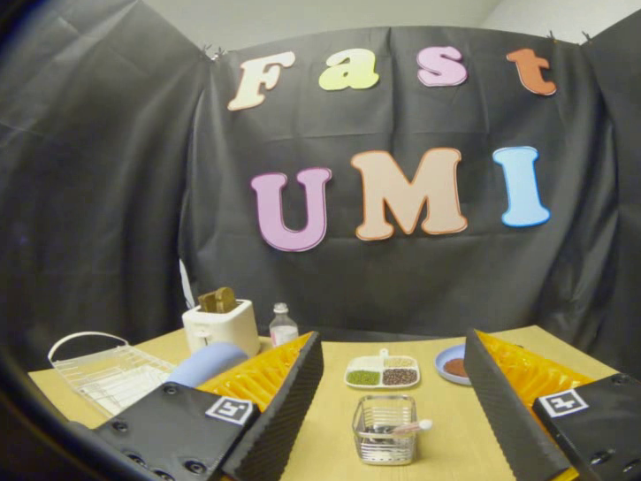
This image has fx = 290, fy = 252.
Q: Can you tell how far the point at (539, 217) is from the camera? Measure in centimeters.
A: About 70.0 cm from the camera.
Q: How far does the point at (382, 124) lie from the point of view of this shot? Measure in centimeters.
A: Close to 88.2 cm.
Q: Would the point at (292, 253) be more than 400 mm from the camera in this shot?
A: Yes
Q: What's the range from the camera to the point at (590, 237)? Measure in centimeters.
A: 61.6 cm from the camera.
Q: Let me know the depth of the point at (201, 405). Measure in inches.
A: Roughly 2.7 in from the viewpoint.
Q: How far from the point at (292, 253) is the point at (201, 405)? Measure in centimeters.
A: Somewhere around 91.4 cm.
